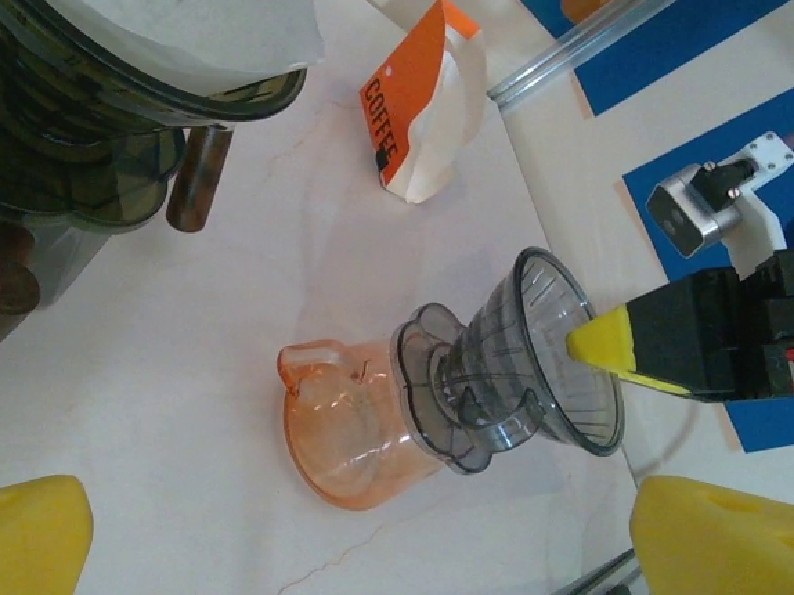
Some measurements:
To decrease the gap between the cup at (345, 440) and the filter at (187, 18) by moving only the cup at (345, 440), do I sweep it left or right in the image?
Left

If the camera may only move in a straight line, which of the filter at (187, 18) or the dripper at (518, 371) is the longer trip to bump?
The dripper

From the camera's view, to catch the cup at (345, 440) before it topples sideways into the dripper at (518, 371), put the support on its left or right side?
Right

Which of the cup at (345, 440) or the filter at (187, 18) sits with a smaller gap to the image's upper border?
The filter

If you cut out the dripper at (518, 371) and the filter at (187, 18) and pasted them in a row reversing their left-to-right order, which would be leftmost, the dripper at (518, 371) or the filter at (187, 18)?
The dripper

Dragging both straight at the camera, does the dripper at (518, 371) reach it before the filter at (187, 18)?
No

